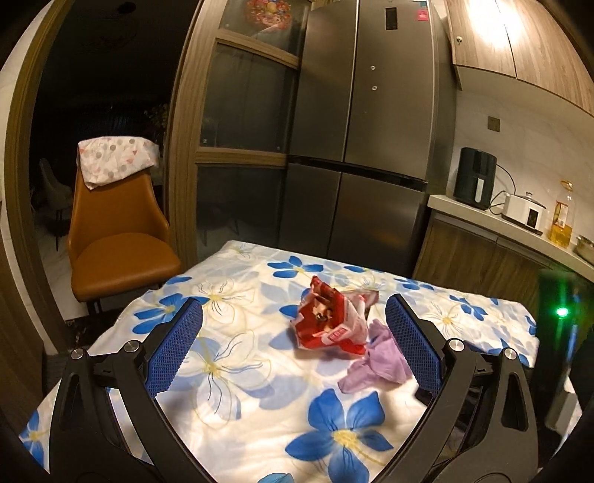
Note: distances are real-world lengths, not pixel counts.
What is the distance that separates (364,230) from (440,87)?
2.325ft

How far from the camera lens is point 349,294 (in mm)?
226

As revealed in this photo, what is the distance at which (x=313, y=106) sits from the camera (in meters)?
0.98

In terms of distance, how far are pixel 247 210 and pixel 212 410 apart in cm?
111.7

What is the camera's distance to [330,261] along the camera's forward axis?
18.20 inches

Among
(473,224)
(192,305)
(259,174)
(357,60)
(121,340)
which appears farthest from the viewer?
(259,174)

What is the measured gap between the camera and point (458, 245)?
74.1 cm

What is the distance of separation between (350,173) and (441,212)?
1.378 feet

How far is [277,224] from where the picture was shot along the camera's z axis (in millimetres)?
1370

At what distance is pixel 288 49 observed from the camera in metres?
0.98

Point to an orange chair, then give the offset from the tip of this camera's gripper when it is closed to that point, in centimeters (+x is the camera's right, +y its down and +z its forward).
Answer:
(115, 238), offset (-82.5, -2.7, 67.4)

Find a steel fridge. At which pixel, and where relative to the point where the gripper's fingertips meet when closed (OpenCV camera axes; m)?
(364, 149), offset (0.282, -0.387, 0.706)

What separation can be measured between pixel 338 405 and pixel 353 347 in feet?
0.22

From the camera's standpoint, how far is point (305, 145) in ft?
3.46

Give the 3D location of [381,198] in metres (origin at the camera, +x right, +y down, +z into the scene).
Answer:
(0.340, -0.150, 0.829)

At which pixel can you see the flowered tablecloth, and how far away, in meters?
(238,405), 0.144 meters

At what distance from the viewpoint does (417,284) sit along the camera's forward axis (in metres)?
0.41

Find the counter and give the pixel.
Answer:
[508,228]

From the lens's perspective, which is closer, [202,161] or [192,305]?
[192,305]

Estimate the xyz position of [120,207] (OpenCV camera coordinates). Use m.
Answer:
(-0.805, -0.135, 0.817)

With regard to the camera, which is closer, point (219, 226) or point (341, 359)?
point (341, 359)
